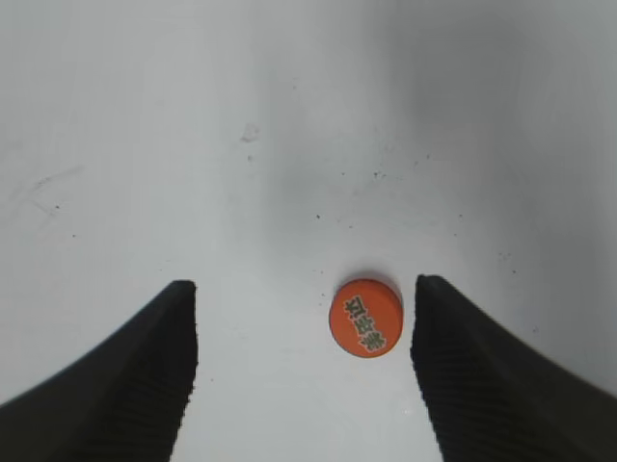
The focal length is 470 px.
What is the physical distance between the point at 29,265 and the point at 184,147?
0.09 metres

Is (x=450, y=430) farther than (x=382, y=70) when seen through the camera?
No

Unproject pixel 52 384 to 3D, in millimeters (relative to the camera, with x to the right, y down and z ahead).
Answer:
(-41, 27, 75)

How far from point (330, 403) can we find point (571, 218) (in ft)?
0.37

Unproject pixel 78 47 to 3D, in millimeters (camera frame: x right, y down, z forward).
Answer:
(-95, -68, 195)

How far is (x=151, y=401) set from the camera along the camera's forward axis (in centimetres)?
9.0

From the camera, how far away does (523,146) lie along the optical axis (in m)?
0.17

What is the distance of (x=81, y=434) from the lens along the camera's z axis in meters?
0.06

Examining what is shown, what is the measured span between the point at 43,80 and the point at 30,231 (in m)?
0.07

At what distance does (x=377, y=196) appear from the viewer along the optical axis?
17.7cm

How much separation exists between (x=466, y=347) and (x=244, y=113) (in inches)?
5.03

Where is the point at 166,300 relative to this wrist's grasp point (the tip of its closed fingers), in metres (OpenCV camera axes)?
(-0.030, -0.007, -0.018)

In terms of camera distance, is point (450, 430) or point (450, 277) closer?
point (450, 430)

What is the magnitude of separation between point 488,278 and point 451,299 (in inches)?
3.03

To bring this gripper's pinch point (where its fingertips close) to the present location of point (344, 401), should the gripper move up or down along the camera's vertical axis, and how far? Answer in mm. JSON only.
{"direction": "down", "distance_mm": 49}

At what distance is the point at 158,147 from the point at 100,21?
5.5cm

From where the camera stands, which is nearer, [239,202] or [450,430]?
[450,430]

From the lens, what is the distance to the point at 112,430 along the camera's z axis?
71 millimetres

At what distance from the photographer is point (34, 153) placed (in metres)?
0.21

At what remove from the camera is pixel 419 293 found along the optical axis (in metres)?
0.11

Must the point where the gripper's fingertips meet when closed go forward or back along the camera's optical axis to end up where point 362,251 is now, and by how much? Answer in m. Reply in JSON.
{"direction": "forward", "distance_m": 0.059}

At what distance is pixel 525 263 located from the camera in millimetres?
169

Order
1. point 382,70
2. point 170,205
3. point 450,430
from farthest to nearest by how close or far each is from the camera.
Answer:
point 170,205, point 382,70, point 450,430

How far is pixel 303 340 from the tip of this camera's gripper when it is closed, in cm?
7.2

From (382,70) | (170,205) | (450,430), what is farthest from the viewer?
(170,205)

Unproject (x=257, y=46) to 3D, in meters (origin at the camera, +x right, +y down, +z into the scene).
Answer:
(-0.020, -0.063, 0.180)

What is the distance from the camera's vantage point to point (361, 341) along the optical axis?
17.0cm
